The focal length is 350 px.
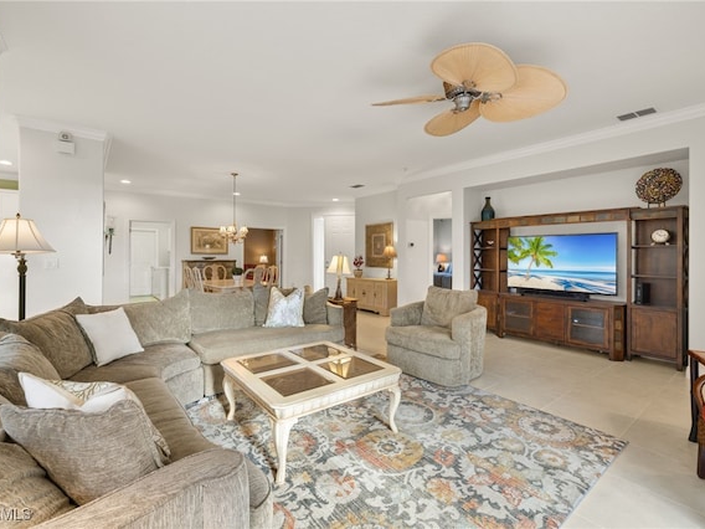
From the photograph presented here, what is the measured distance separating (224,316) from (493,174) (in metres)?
3.88

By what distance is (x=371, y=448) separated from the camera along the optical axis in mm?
2185

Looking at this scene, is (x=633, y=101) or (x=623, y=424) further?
(x=633, y=101)

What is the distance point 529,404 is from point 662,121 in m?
3.01

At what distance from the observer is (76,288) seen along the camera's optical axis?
364cm

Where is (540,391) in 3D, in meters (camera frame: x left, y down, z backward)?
(-1.67, 1.13, -3.15)

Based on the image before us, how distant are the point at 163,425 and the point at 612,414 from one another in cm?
312

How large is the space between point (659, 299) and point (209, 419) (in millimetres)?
5007

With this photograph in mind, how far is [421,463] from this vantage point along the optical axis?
205 cm

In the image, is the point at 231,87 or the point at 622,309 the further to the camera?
the point at 622,309

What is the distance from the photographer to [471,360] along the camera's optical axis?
331 centimetres

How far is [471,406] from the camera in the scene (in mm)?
2824

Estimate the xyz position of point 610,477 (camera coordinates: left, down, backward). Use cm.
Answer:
(-142, 118, -198)

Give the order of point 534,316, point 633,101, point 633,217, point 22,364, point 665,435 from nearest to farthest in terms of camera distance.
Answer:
point 22,364
point 665,435
point 633,101
point 633,217
point 534,316

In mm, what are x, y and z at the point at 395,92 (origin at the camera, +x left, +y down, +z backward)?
(-344, -1409, -2865)

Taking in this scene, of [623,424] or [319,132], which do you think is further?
[319,132]

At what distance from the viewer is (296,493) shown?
1776mm

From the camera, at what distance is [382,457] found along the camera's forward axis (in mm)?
2101

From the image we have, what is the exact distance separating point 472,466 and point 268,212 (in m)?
7.64

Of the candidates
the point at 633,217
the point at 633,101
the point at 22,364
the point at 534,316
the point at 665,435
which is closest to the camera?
the point at 22,364

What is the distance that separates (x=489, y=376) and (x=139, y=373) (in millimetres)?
3076

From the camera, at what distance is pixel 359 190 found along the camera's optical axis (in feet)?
23.4

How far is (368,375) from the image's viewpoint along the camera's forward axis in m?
2.32
